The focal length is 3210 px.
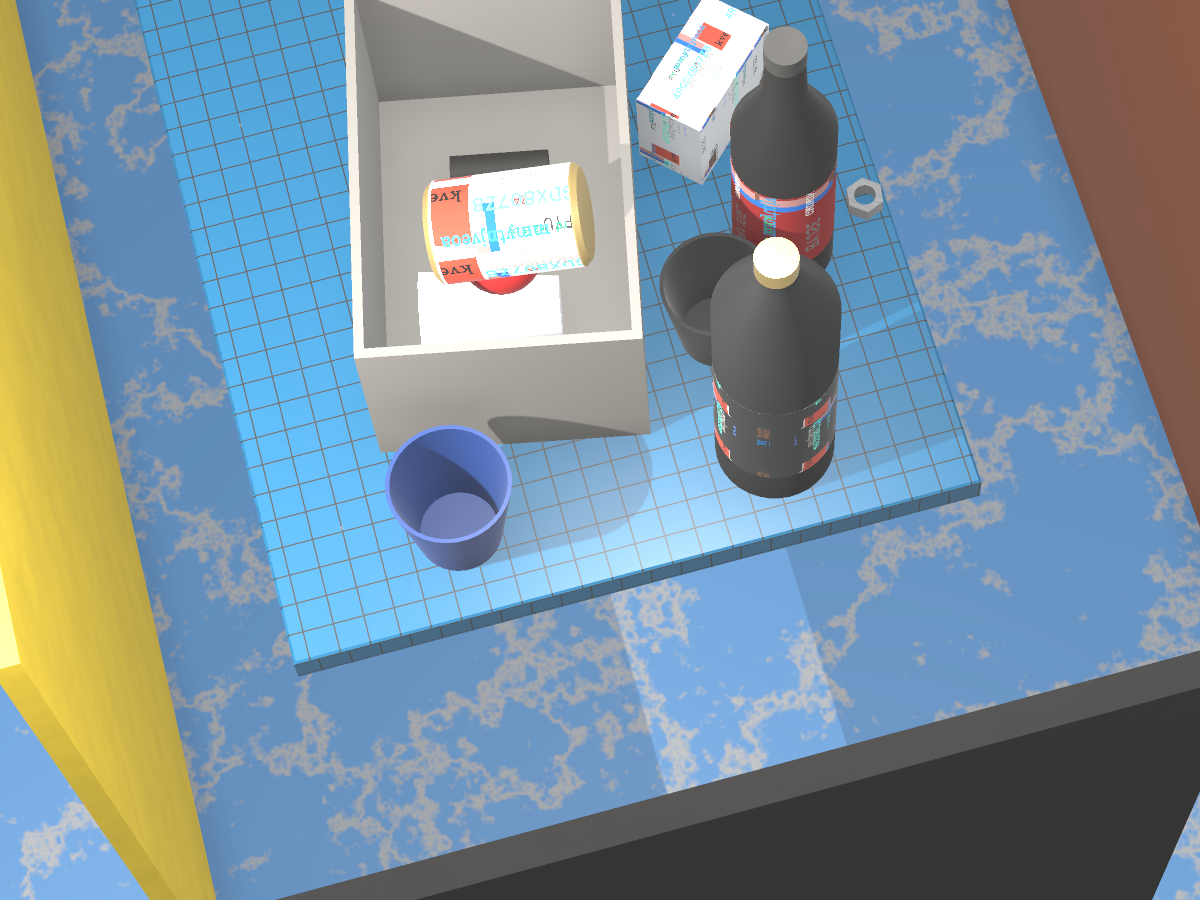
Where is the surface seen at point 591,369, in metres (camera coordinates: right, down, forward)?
(-0.006, -0.057, 2.253)

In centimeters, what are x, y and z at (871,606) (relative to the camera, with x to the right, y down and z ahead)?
(26.6, 15.4, 314.4)

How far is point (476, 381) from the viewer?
89.02 inches

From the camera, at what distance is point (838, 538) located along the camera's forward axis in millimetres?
3173

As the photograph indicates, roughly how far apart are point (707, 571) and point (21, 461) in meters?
0.914

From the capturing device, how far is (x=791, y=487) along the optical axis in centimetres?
232.6

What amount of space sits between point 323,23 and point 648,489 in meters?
0.472

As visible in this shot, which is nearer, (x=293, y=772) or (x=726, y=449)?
(x=726, y=449)

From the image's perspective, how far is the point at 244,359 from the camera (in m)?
2.405

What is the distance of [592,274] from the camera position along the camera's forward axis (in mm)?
2415

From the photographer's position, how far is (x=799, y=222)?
2.305 metres

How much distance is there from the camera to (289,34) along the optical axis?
98.86 inches

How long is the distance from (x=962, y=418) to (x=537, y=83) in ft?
2.920

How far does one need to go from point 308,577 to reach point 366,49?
1.313 ft

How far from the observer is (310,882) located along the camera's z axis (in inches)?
120.60

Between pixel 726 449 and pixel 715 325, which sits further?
pixel 726 449
